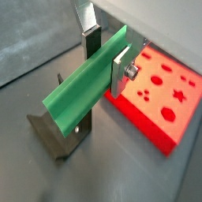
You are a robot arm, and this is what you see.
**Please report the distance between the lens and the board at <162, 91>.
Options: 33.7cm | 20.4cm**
33.7cm

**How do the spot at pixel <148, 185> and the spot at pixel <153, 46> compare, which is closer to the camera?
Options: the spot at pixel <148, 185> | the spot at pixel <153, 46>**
the spot at pixel <148, 185>

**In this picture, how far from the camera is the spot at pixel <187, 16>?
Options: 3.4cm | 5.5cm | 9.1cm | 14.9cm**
5.5cm

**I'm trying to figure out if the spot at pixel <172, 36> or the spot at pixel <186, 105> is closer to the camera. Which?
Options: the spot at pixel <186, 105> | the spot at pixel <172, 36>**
the spot at pixel <172, 36>

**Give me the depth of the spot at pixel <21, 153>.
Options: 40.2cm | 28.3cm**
28.3cm

